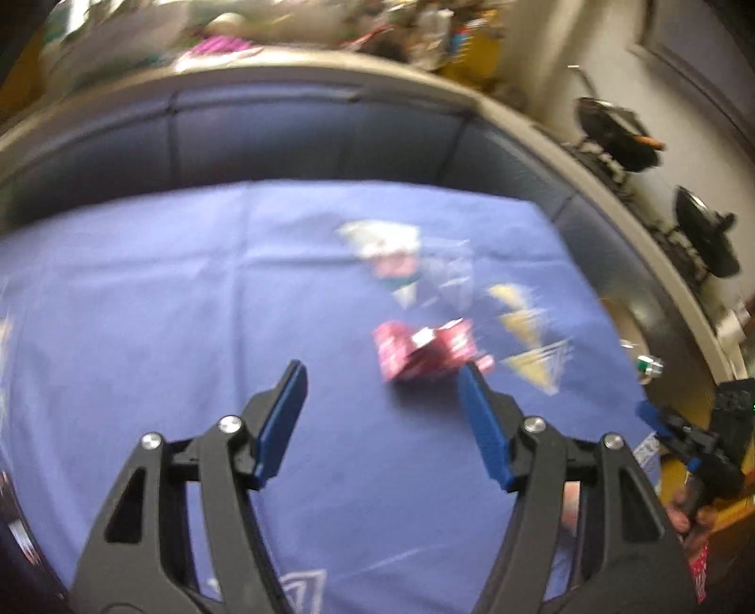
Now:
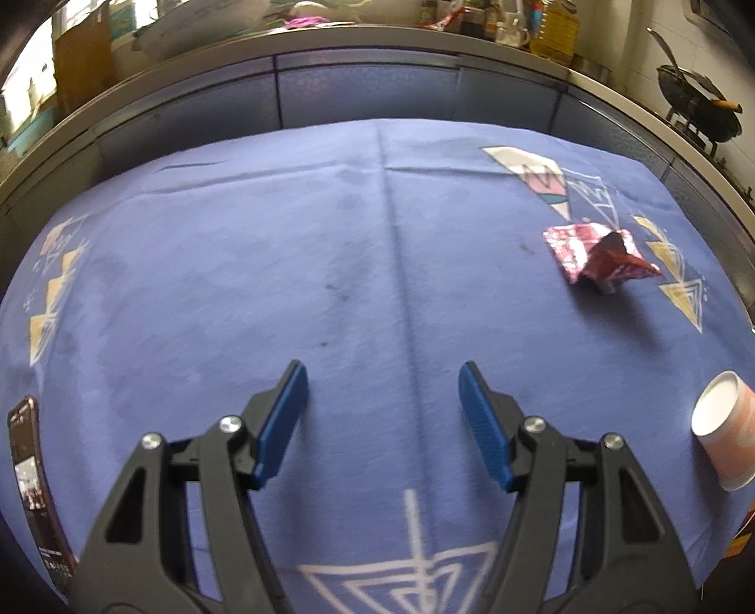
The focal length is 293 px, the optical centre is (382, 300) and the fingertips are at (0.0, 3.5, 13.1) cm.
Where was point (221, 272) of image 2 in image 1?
[118, 378]
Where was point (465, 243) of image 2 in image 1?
[295, 351]
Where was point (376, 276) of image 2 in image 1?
[223, 388]
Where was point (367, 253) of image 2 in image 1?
[216, 366]
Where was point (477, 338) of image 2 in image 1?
[299, 438]
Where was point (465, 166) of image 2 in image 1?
[316, 252]
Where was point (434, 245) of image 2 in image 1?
[269, 354]
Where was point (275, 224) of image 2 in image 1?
[152, 331]
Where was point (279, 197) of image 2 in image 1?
[155, 299]
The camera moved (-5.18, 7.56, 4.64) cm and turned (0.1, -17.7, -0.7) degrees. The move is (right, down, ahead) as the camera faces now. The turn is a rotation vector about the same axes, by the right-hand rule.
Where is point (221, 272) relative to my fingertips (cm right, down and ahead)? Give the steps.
Match in image 1: (118, 378)
Lens distortion: too large to triangulate
Estimated depth ~ 15.9 cm
Right of the camera ~ -9.9 cm
Down from the camera ~ -1.7 cm
Offset = (right, down, depth) - fingertips = (-9.9, -1.7, 15.9) - (0.0, 3.5, 13.1) = (-9.9, -5.2, 2.8) cm
Between the fingers? no
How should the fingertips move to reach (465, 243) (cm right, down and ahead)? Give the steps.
Match in image 1: (295, 351)
Lens distortion: small
Corrected for the turn = (295, 351) rotated by (-0.1, 17.7, 0.7) degrees = (387, 349)
Shift in y = 349 - 243 = 106 px
Pixels from centre = 349 - 300 = 49 px
Depth = (focal length * move down - pixels from centre * move ahead) / shift = (293 * 7.56 - 49 * 4.64) / 106 = (2215.08 - 227.36) / 106 = 1987.72 / 106 = 18.8 cm
Right of the camera ~ 5.5 cm
Down from the camera ~ -3.8 cm
Offset = (right, down, depth) - fingertips = (5.5, -3.8, 18.8) - (0.0, 3.5, 13.1) = (5.5, -7.3, 5.7) cm
Between the fingers? no
